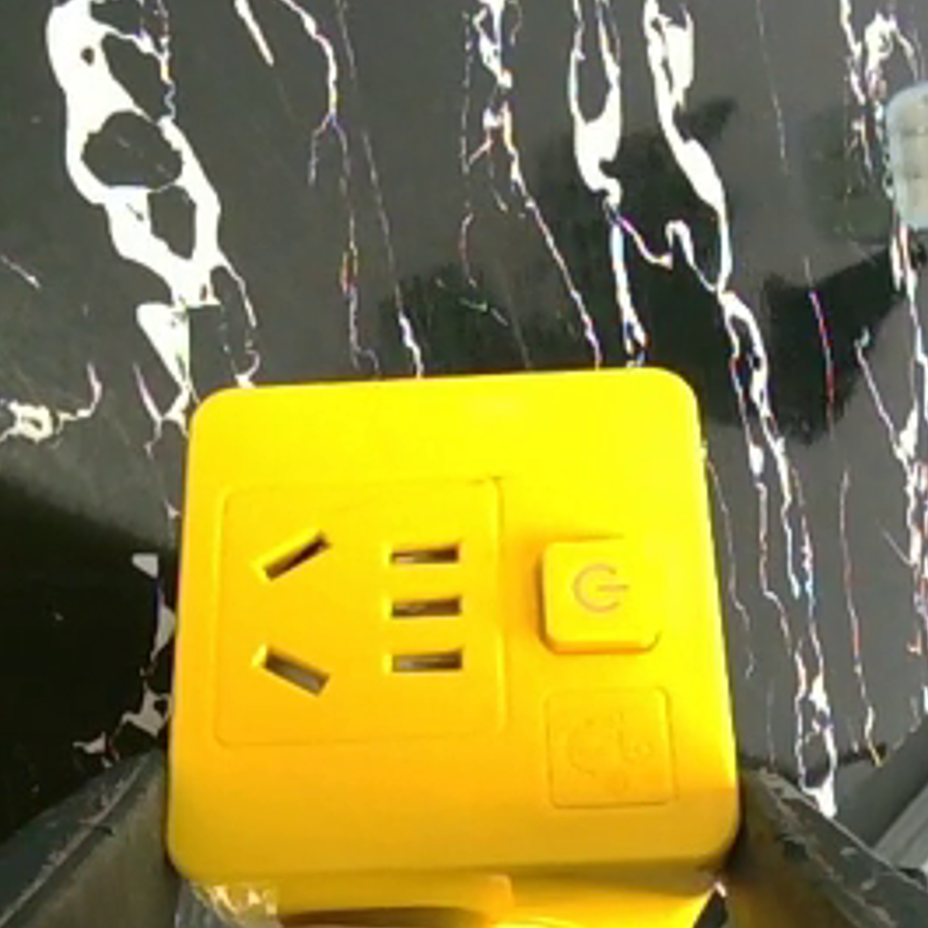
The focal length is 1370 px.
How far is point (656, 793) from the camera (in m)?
0.136
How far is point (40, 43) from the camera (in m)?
0.180
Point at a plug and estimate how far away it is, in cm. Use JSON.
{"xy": [449, 747], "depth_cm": 13.8}
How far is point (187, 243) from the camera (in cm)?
19.9
